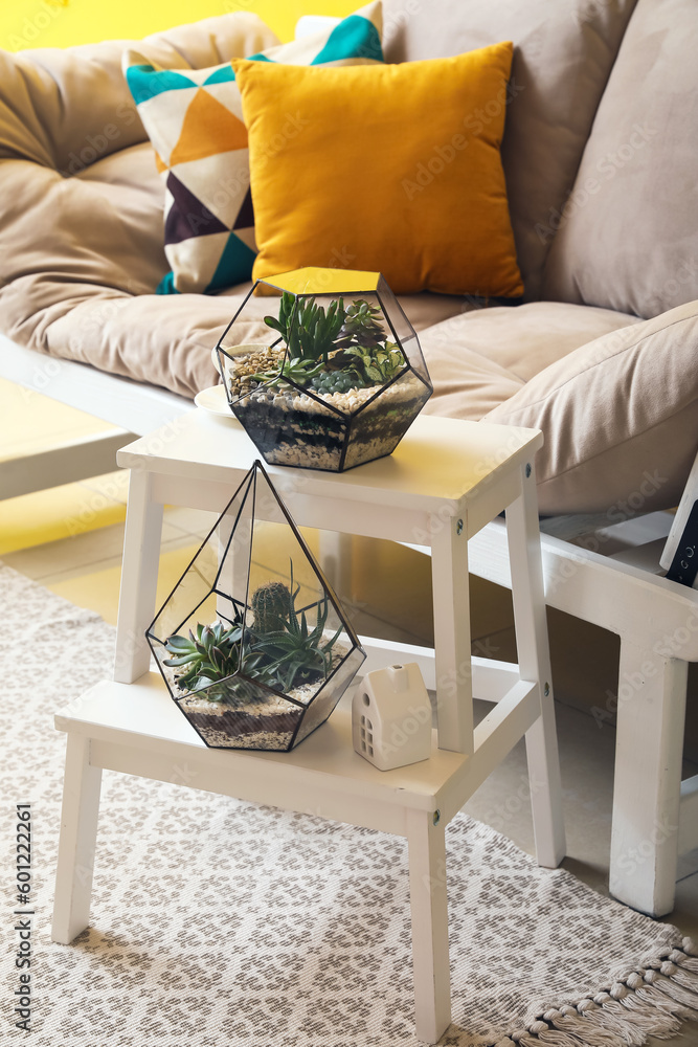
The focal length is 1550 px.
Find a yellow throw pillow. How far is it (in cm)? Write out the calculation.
Pixel: (383, 171)
Opposite edges: (247, 127), (507, 208)
Span in pixels = sqrt((507 - 247)^2 + (208 - 127)^2) = 272 px
True span: about 42.7 cm
Depth = focal length * true span / span in pixels = 1550 * 42.7 / 272 = 243.3 cm
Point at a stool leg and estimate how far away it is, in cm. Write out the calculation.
Pixel: (535, 670)
Opposite edges: (522, 466), (550, 868)
Span in pixels = sqrt((550 - 522)^2 + (868 - 466)^2) = 403 px
True span: about 45.4 cm
Depth = focal length * true span / span in pixels = 1550 * 45.4 / 403 = 174.6 cm
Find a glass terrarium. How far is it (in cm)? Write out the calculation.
Pixel: (255, 629)
Opposite edges: (255, 462), (257, 749)
Span in pixels = sqrt((257 - 255)^2 + (749 - 462)^2) = 287 px
True span: about 28.9 cm
Depth = focal length * true span / span in pixels = 1550 * 28.9 / 287 = 156.1 cm
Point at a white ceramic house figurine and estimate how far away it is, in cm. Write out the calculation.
Pixel: (392, 717)
Opposite edges: (390, 770), (393, 665)
Span in pixels = sqrt((393 - 390)^2 + (770 - 665)^2) = 105 px
True span: about 10.4 cm
Depth = focal length * true span / span in pixels = 1550 * 10.4 / 105 = 153.5 cm
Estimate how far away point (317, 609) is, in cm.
156.1
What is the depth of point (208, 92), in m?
2.58
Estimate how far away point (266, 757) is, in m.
1.56
